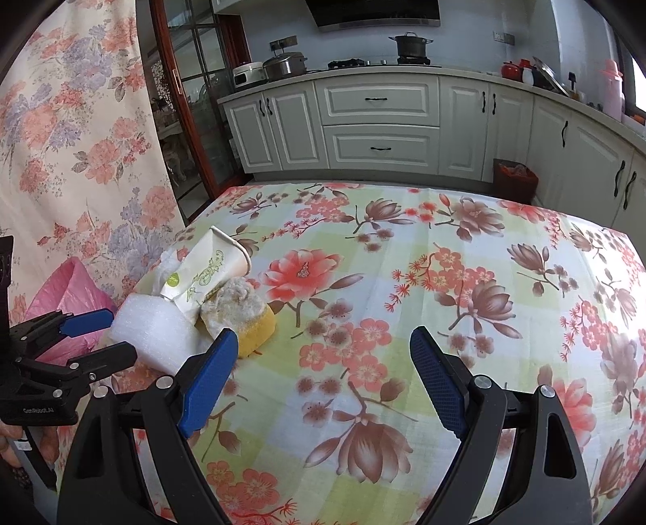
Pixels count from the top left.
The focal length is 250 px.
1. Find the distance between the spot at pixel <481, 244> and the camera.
23.7cm
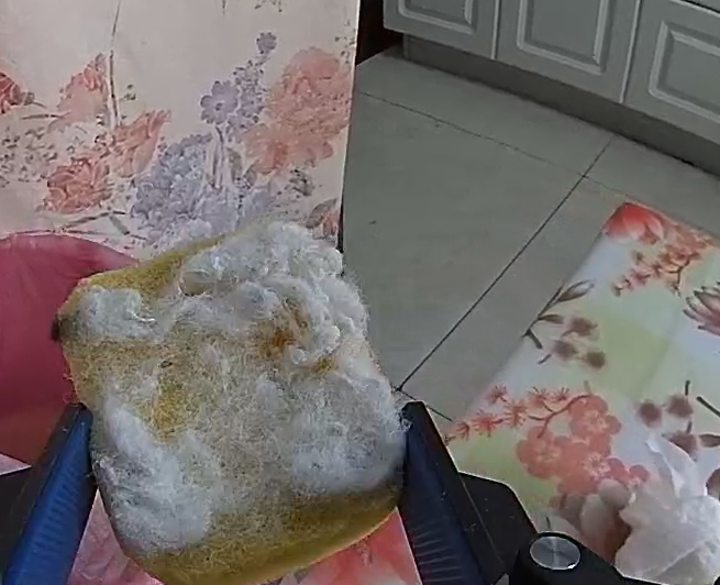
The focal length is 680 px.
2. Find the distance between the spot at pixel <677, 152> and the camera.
158.8cm
